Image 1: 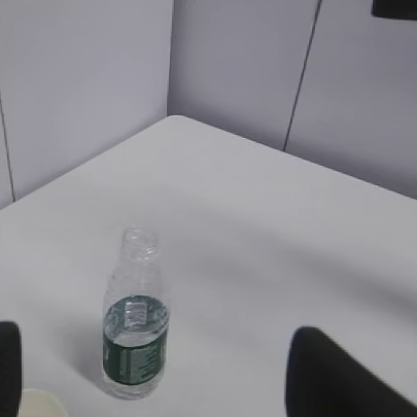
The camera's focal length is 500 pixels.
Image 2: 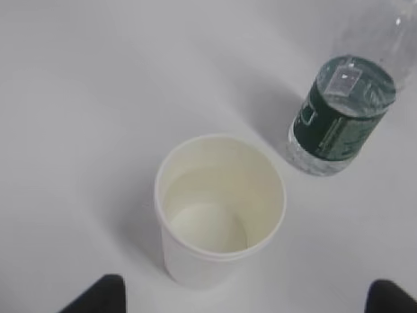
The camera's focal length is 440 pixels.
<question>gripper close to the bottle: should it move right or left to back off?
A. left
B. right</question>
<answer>A</answer>
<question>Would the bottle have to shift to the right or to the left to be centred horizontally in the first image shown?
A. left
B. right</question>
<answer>B</answer>
